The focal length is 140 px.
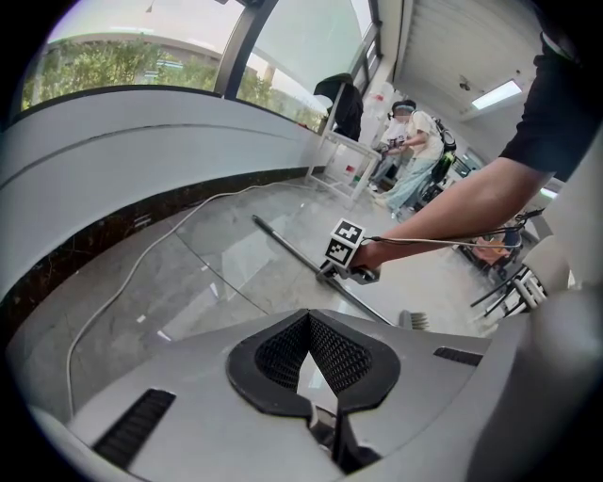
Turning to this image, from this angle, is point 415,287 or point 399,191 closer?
point 415,287

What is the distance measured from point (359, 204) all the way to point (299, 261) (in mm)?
970

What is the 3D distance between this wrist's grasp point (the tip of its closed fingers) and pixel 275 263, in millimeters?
316

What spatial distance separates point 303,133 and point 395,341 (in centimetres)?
104.5

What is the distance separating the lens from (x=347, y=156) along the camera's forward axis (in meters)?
1.193

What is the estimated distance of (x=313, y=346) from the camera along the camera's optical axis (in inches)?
3.54

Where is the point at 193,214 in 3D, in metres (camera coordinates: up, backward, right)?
(0.092, -0.416, -0.386)

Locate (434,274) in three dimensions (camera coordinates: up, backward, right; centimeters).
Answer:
(-22.8, -74.9, 87.0)

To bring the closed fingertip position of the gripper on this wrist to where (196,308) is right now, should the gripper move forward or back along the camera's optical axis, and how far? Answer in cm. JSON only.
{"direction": "forward", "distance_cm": 12.9}

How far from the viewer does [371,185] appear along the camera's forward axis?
2.223m

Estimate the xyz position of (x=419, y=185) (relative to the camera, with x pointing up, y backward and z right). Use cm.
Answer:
(58.7, -122.9, 122.5)

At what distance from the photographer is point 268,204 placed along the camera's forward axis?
63.7 centimetres

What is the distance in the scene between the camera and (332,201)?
38.05 inches

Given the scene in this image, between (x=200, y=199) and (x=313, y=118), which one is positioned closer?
(x=200, y=199)

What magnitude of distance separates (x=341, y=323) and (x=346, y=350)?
0.020 m

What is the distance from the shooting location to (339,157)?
122.2 centimetres

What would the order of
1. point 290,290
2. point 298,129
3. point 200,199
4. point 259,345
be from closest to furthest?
point 259,345
point 290,290
point 200,199
point 298,129

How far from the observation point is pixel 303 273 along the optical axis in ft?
1.387

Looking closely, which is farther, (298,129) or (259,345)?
(298,129)

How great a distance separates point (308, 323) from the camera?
97mm

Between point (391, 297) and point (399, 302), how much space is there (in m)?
0.039

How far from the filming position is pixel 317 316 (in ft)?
0.303

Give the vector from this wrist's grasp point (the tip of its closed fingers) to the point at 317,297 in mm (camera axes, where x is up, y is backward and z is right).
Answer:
(-103, -268, 25)

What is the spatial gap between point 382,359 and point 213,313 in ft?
1.046

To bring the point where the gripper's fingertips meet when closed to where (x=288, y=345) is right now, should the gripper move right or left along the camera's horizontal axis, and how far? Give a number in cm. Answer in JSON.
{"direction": "left", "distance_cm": 1.8}

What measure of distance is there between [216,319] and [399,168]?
15.353ft

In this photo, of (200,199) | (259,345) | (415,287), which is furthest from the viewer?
(415,287)
